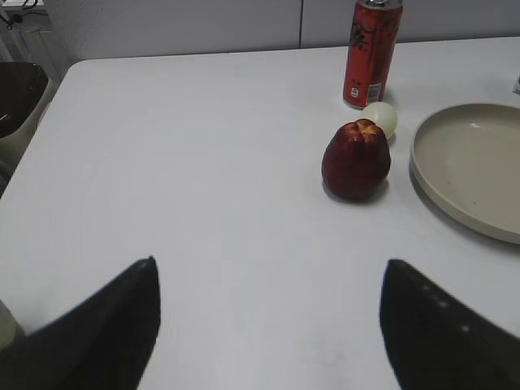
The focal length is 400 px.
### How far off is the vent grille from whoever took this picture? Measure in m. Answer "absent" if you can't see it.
absent

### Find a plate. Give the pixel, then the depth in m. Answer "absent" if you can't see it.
(455, 188), 0.458 metres

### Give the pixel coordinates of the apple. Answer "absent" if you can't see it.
(357, 159)

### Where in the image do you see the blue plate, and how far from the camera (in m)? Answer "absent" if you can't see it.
absent

